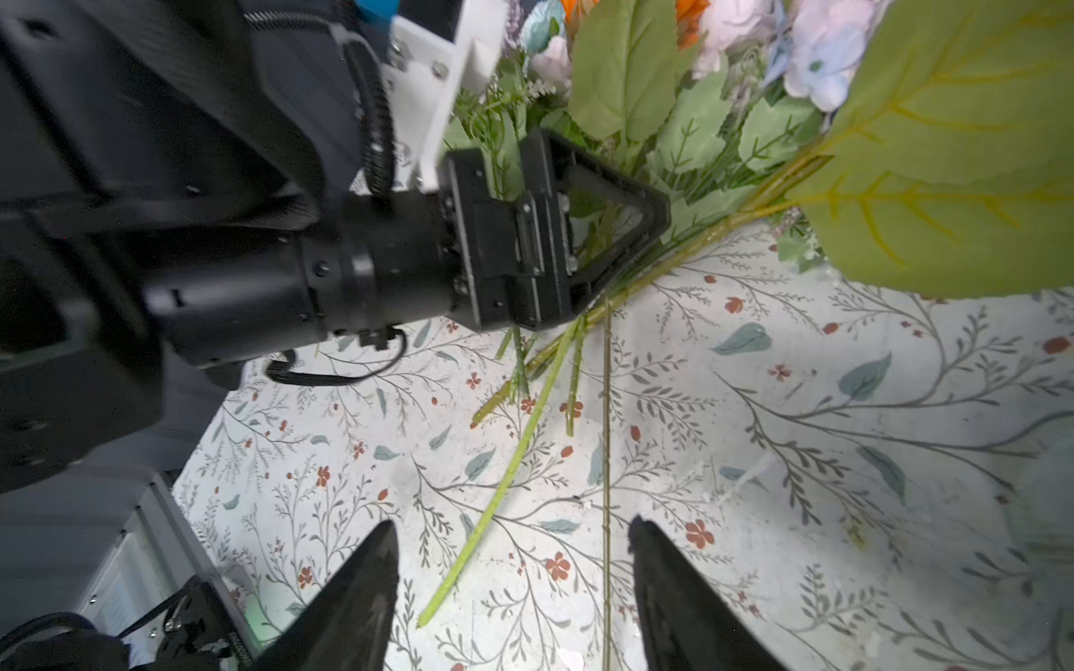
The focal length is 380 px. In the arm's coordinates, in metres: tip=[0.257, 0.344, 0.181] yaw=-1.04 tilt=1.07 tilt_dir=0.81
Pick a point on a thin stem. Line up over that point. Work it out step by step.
Thin stem: pixel (606, 435)
Spot straight below the gripper: (639, 553)
Offset right in the picture ≈ -0.009 m
Offset up in the picture ≈ 0.066 m
Picture right, in the arm's axes = (cos(yaw), sin(yaw)) = (cos(-1.04), sin(-1.04)) = (0.506, -0.862)
Picture up, in the arm's axes = (-sin(yaw), cos(yaw)) = (0.862, 0.506)
Move = offset right × picture right + offset up × picture up = -0.009 × (0.506, -0.862) + 0.066 × (0.862, 0.506) = (0.052, 0.041) m
New position = tip + move = (0.257, 0.344) + (0.052, 0.041) = (0.309, 0.385) m
Distance to move = √(0.052² + 0.041²) = 0.066 m
Already lined up (within 0.02 m)? 0.066 ≥ 0.02, so no
